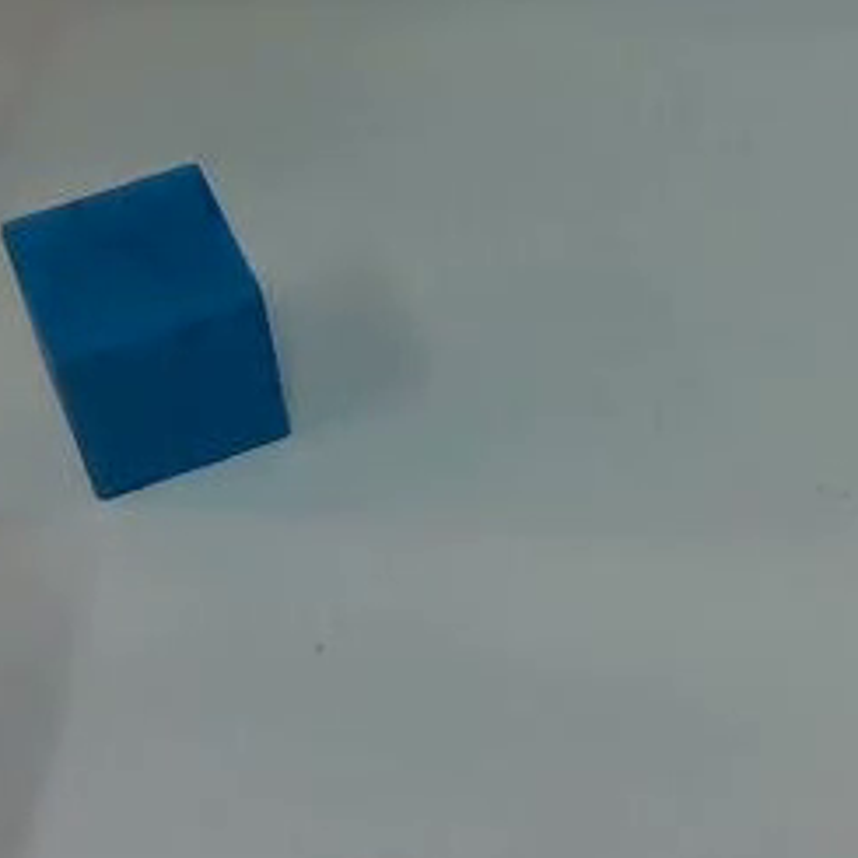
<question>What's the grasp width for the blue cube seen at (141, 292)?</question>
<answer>roughly 4.9 centimeters</answer>
